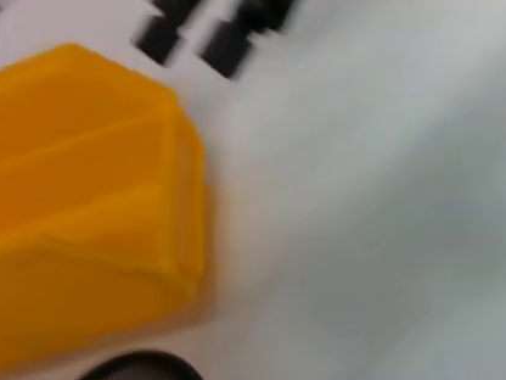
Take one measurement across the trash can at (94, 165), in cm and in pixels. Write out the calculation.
Real span ≈ 18.4 cm
Edge pixels: (94, 52), (94, 345)
Span in the image = 345 − 52 = 293 px
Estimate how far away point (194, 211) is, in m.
0.464
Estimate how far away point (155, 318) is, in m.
0.464
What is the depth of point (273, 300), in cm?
46.1
